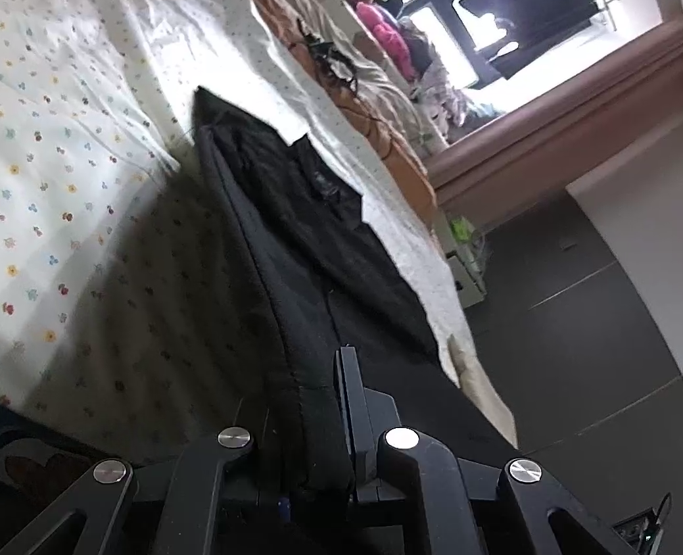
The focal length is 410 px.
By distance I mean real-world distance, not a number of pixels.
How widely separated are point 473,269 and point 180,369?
1939 millimetres

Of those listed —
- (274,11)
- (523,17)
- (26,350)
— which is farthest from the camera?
(523,17)

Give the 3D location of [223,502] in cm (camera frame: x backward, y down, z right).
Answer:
(-6.5, 4.3, -2.1)

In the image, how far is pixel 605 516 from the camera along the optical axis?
3.742ft

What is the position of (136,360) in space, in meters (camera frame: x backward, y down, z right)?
(-0.229, 0.055, -0.130)

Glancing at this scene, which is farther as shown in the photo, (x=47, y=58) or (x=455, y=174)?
(x=455, y=174)

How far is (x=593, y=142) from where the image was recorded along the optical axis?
1869mm

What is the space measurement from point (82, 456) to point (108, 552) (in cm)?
17.6

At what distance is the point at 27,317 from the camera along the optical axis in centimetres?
17.4

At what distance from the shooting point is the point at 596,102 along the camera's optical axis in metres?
1.673

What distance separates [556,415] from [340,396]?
1839 millimetres

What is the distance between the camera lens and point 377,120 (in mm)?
1056

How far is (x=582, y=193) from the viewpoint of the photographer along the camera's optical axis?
207.9cm

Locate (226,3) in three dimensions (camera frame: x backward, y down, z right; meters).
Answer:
(-0.687, -0.583, -0.238)

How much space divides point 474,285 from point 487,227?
0.464m

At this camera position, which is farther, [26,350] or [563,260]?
[563,260]

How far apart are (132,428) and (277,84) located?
30.32 inches

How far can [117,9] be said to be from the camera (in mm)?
372

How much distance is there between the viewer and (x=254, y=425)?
9.0cm

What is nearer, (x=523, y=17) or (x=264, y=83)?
(x=264, y=83)

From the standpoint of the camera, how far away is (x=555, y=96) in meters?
1.673

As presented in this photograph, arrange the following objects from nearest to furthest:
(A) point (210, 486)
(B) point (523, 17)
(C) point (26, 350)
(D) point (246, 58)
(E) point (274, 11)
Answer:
1. (A) point (210, 486)
2. (C) point (26, 350)
3. (D) point (246, 58)
4. (E) point (274, 11)
5. (B) point (523, 17)

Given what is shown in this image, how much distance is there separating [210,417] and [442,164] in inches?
75.73
